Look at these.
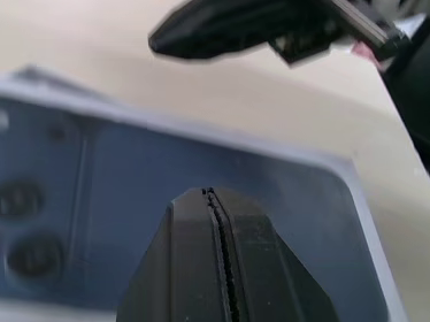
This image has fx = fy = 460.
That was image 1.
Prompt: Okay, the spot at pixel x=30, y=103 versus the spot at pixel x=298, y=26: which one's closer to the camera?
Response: The spot at pixel x=30, y=103.

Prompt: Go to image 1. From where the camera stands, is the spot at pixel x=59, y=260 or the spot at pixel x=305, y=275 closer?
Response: The spot at pixel x=305, y=275.

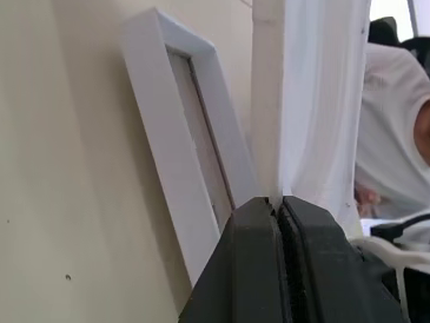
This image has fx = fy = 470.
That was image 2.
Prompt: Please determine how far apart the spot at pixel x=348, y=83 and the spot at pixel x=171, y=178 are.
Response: 10.1 centimeters.

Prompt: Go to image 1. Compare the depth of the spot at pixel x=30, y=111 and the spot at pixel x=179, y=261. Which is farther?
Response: The spot at pixel x=30, y=111.

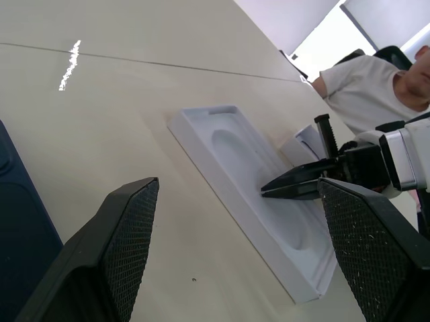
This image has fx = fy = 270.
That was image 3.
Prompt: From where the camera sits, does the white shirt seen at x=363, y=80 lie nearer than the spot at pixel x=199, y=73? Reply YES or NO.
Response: NO.

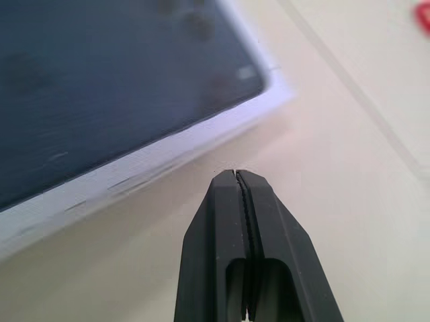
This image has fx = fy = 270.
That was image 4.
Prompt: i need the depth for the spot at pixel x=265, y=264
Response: 6.0 centimeters.

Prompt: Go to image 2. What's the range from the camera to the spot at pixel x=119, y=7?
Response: 24.9 centimeters.

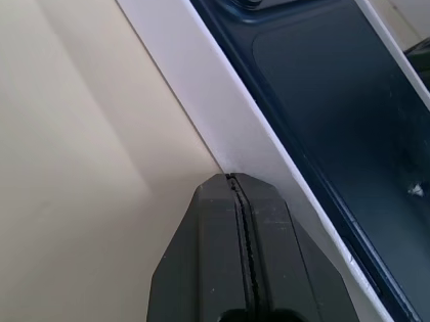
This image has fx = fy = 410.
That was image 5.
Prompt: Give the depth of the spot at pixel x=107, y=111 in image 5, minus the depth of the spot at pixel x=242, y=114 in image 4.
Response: -2.2 centimeters.

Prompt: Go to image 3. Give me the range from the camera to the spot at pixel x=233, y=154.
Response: 26.0 centimeters.

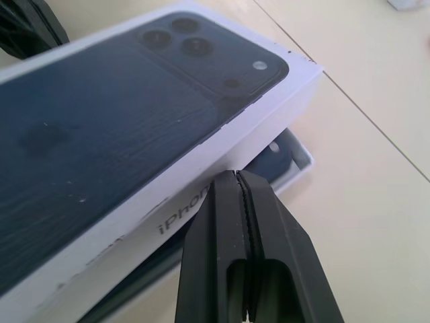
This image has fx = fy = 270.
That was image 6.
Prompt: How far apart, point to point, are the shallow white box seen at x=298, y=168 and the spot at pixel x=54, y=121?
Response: 11.9 centimeters.

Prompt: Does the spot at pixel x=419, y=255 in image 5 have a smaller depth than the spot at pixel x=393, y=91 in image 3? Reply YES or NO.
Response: YES.

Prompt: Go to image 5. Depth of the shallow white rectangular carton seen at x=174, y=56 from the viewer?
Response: 10.3 centimeters.

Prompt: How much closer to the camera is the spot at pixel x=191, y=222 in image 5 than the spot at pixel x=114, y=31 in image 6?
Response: 5.6 centimeters.

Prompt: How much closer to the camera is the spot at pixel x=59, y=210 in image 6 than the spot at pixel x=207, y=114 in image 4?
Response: 3.6 centimeters.

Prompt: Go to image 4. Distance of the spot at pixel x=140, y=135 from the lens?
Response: 9.7 centimeters.

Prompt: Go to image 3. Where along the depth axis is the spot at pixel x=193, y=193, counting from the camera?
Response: 19.7 centimeters.

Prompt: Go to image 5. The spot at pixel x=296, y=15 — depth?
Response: 11.8 centimeters.

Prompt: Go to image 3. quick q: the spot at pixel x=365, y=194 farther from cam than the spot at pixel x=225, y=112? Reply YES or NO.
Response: NO.

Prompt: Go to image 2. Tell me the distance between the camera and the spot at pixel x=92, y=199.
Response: 18.9 centimeters.

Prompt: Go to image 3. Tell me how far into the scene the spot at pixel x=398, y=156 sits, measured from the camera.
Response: 18.3 centimeters.

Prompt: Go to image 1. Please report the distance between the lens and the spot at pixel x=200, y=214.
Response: 8.0 centimeters.

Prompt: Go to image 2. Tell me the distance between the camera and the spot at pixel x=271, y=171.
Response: 9.2 centimeters.

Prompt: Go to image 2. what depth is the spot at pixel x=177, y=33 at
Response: 25.8 centimeters.

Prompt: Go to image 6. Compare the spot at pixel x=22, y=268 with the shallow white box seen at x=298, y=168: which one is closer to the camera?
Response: The spot at pixel x=22, y=268.

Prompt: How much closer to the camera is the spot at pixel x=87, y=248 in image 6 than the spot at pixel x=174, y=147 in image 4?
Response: 3.1 centimeters.

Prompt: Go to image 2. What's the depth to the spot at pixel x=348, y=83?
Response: 15.0 centimeters.

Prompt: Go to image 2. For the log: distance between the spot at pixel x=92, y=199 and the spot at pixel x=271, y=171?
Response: 11.5 centimeters.

